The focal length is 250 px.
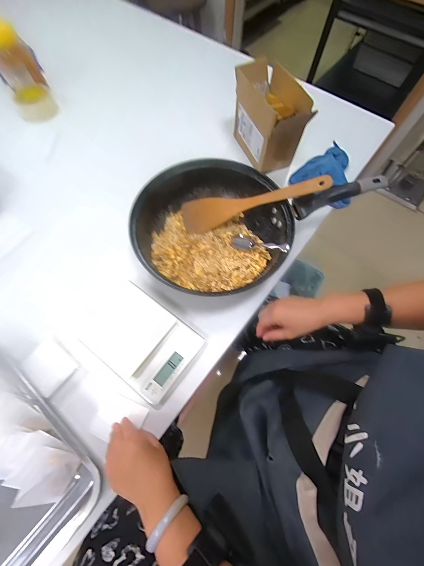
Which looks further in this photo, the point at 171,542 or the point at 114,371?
the point at 114,371

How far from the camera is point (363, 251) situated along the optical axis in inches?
68.68

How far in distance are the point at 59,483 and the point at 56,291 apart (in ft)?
1.07

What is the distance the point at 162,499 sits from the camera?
0.32 meters

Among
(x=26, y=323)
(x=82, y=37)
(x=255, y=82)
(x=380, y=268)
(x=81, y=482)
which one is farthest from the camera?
(x=380, y=268)

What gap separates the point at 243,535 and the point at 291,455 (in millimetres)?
121

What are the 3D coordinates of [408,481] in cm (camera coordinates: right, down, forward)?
(16.2, 16.4, 20.3)

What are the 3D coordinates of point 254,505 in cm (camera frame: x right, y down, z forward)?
(6.3, 32.9, 36.3)

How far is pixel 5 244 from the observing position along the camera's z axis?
577 mm

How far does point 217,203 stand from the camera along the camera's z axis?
0.56 metres

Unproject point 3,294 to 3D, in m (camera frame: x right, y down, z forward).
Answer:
(-0.430, 0.024, 0.506)

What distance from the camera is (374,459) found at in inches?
9.35

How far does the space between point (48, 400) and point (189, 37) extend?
1.13 meters

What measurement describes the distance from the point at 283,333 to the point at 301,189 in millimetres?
287

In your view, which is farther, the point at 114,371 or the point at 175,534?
the point at 114,371

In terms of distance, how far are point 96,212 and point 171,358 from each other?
0.41 meters

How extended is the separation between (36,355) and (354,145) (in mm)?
1203

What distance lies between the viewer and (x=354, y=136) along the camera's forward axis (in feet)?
2.94

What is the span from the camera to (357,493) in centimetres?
23.7

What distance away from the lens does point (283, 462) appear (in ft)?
1.16

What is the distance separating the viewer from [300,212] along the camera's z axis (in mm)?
522

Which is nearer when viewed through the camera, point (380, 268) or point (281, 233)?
point (281, 233)

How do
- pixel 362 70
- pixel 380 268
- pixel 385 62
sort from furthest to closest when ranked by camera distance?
pixel 380 268 → pixel 362 70 → pixel 385 62
